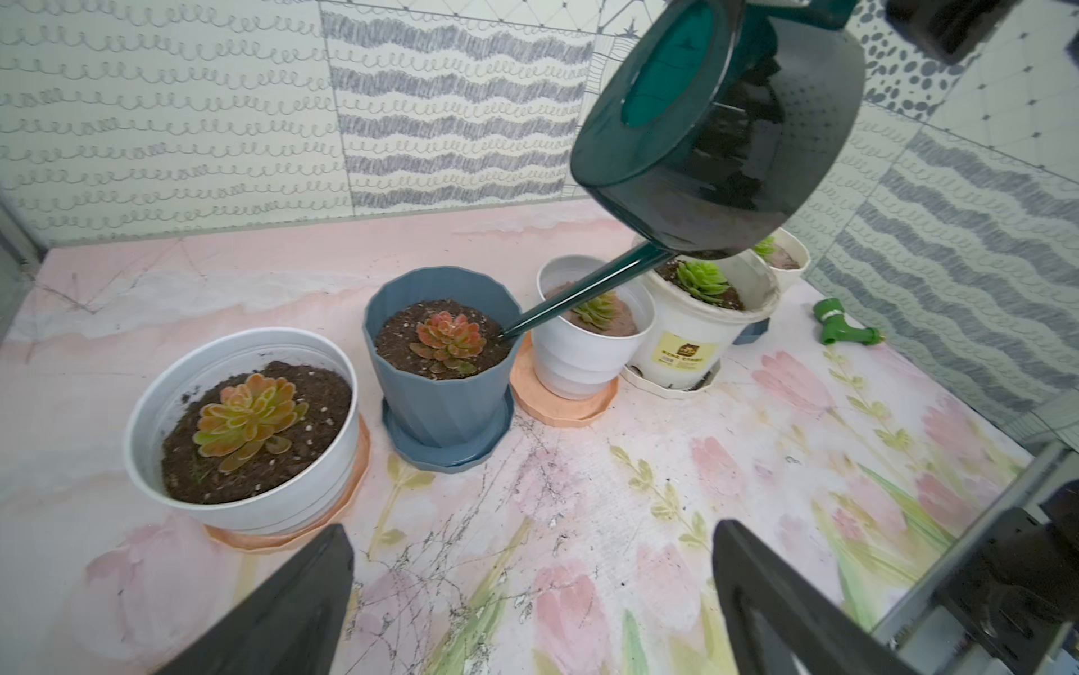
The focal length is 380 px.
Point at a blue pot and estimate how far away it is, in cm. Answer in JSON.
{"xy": [444, 411], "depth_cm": 30.9}
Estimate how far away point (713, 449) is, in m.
0.435
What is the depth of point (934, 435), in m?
0.506
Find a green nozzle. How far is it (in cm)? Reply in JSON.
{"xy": [829, 313], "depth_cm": 62.0}
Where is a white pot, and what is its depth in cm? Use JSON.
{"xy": [282, 509], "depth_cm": 24.4}
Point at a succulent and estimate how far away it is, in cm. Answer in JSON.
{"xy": [256, 411], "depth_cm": 25.3}
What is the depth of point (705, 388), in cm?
48.6
